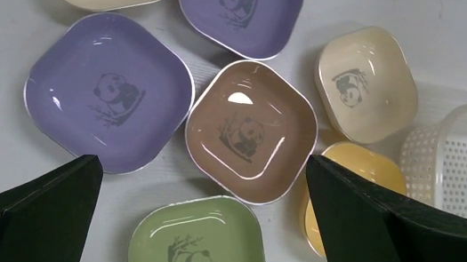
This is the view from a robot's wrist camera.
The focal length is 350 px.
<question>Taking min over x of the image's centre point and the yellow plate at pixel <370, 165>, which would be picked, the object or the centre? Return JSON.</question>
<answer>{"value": "the centre"}</answer>
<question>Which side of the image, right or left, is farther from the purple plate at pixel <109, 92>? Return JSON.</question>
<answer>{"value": "right"}</answer>
